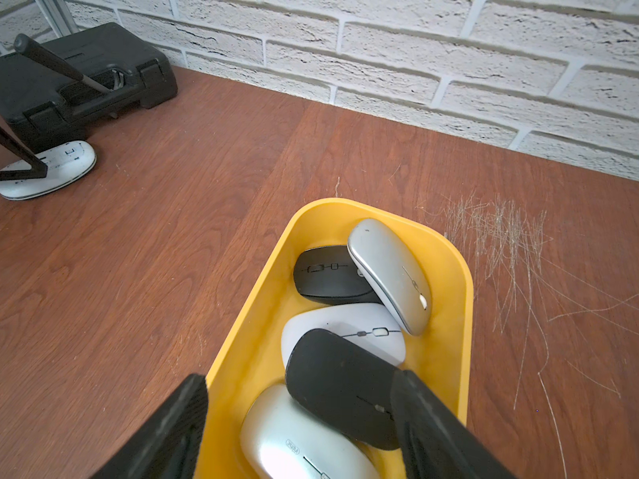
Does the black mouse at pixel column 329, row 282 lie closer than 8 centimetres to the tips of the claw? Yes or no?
no
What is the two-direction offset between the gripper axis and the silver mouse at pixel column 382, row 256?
7.0 centimetres right, then 3.5 centimetres down
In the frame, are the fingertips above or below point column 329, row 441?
above
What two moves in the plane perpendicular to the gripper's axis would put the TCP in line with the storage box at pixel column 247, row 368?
4.9 centimetres left, then 11.5 centimetres down
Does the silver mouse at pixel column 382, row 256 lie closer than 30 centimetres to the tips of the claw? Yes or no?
yes
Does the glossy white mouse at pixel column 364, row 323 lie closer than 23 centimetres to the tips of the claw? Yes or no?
yes
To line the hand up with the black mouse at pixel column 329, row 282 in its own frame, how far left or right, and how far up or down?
2.5 centimetres right, then 6.8 centimetres down
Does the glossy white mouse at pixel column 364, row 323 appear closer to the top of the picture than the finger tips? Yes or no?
yes
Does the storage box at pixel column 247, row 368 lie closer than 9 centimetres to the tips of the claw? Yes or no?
no
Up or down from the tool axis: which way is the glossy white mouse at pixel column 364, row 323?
down
